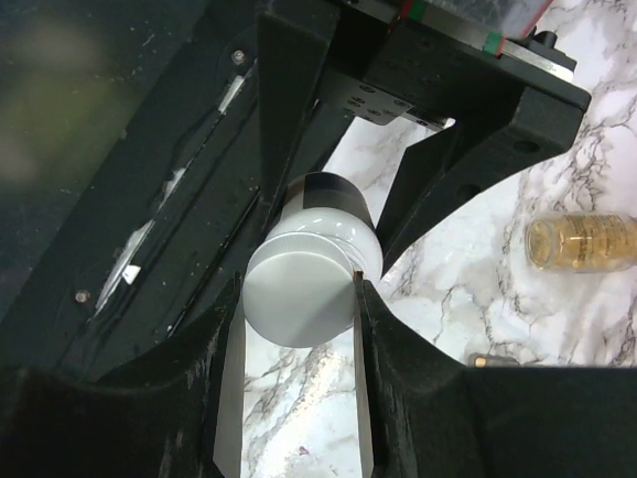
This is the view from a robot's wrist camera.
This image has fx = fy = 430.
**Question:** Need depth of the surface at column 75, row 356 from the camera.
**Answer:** 35.2 centimetres.

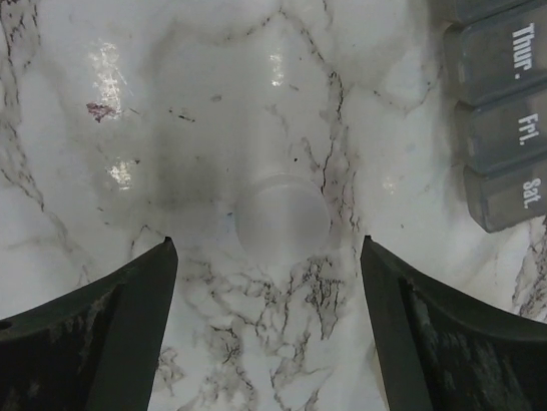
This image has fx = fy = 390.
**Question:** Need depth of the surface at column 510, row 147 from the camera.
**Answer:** 14.4 centimetres.

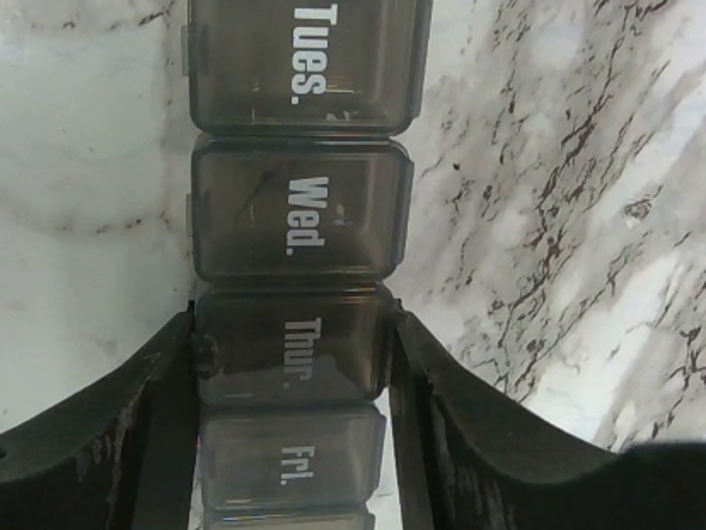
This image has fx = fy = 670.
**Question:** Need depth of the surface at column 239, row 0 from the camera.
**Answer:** 10.2 centimetres.

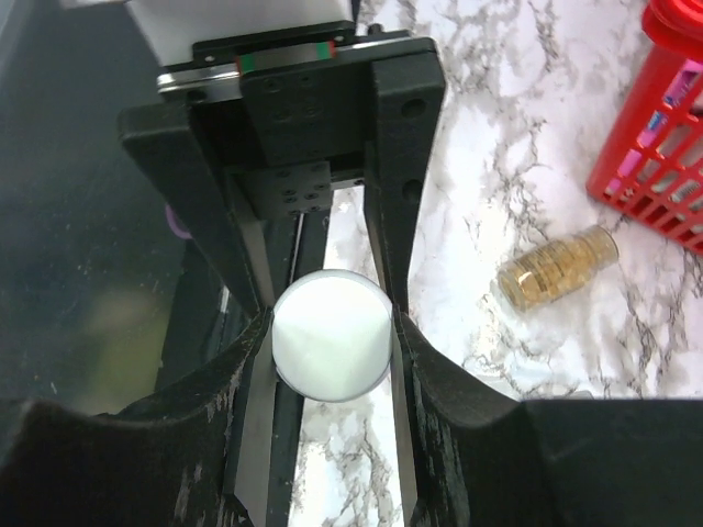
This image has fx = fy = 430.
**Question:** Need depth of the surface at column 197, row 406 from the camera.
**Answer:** 7.3 centimetres.

